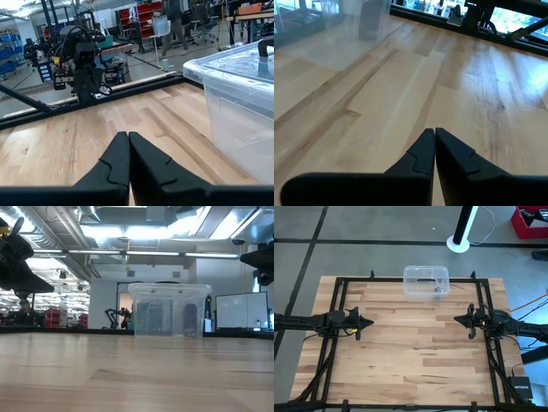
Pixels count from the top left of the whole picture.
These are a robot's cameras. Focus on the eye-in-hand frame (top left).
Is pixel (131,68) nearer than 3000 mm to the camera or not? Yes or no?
No.
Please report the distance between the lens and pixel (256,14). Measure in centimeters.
~317.4 cm.
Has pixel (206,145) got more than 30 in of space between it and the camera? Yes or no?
No.
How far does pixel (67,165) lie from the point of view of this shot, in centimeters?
~42.3 cm.
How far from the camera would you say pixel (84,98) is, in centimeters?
~72.3 cm.
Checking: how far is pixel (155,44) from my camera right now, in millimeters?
~4666 mm.
